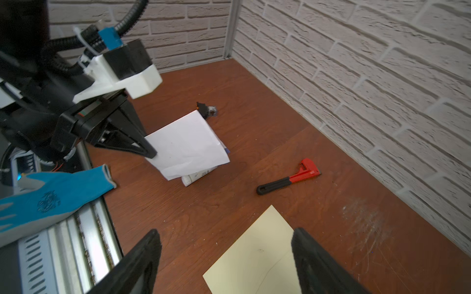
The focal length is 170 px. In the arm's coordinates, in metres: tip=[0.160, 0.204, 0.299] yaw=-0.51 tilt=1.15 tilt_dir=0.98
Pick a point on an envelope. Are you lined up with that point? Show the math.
Envelope: at (254, 254)
Where the gripper would land if lowered straight down: (199, 270)
Offset right in the picture ~ 0.117 m
Offset up in the picture ~ 0.026 m
Picture right, in the arm's axes = (cos(yaw), sin(yaw)) = (cos(-0.51), sin(-0.51)) = (0.873, -0.488)
Picture up, in the arm's axes = (-sin(yaw), cos(yaw)) = (0.488, 0.873)
Move = offset right * picture right + offset up * picture up = 0.117 * (0.873, -0.488) + 0.026 * (0.488, 0.873) = (0.115, -0.034) m
Goal = tip + move = (0.160, 0.204) + (0.115, -0.034) = (0.275, 0.170) m
Distance to move = sqrt(0.115**2 + (-0.034)**2) = 0.120 m
Lined up (within 0.02 m)? 0.120 >= 0.02, so no
